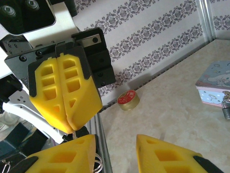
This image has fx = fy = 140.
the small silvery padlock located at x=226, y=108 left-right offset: Right 0.297 m.
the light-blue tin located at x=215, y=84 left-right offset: Right 0.281 m.
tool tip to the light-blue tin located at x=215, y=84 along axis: 0.284 m.
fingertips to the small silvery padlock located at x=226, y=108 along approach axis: 0.241 m.
